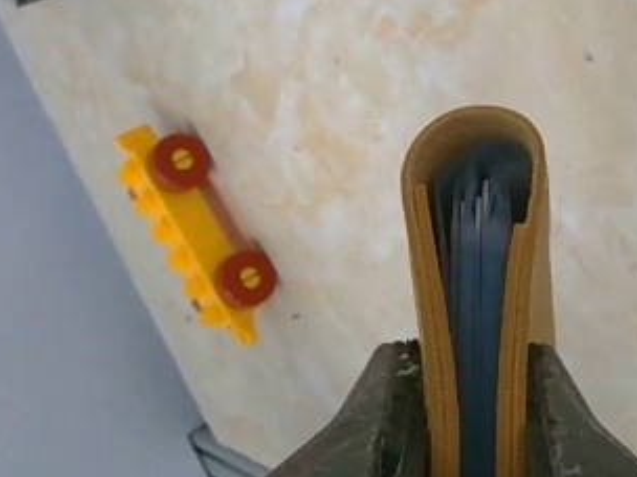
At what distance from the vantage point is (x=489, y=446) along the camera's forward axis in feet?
0.358

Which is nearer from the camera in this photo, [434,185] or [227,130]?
[434,185]

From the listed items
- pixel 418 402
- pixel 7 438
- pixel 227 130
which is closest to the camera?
pixel 418 402

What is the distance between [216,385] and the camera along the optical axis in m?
0.643

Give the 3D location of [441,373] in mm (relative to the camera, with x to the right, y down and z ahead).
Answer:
(15, 17, 111)

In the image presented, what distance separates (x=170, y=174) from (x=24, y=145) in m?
0.306

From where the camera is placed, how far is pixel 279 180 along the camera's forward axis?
0.401 m

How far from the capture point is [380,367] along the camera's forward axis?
12.6 centimetres

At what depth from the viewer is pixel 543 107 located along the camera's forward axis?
238mm

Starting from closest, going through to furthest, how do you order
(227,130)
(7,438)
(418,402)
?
1. (418,402)
2. (227,130)
3. (7,438)

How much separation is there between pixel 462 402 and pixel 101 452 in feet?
2.189

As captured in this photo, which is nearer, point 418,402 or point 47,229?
point 418,402

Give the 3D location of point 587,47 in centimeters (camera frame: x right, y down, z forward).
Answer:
(6.6, -4.7, 21.5)

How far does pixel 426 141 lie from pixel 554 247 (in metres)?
0.145

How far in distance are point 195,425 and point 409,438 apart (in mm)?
690

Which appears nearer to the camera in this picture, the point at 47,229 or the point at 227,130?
the point at 227,130

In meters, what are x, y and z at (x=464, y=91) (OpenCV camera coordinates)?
(0.043, -0.043, 0.264)

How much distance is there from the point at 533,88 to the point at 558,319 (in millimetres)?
78

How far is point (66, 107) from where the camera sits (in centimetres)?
61.7

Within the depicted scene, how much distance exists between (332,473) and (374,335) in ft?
1.001

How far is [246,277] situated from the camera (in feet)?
1.479

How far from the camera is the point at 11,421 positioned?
2.332 feet

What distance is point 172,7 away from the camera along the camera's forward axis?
0.409 m
